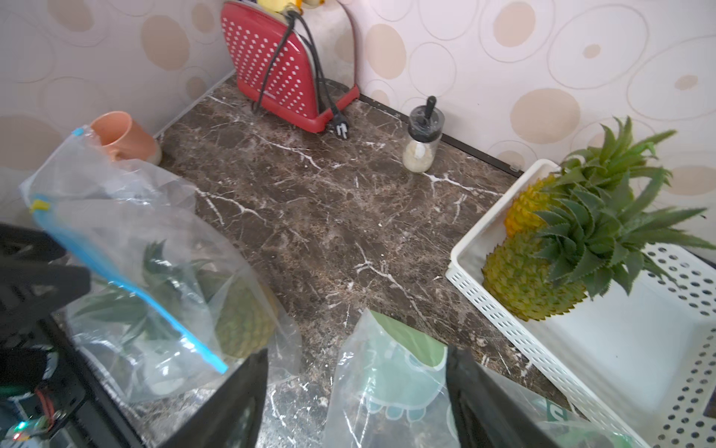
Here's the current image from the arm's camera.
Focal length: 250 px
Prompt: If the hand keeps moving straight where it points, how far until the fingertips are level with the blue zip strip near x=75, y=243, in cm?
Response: 11

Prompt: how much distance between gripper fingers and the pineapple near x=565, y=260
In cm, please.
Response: 28

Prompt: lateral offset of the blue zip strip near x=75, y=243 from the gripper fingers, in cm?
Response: 22 to the left

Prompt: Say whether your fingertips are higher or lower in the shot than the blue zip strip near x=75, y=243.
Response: lower

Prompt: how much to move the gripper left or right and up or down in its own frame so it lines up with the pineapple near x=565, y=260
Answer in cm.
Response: 22 to the right and 6 down

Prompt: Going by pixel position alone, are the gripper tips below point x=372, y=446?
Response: no

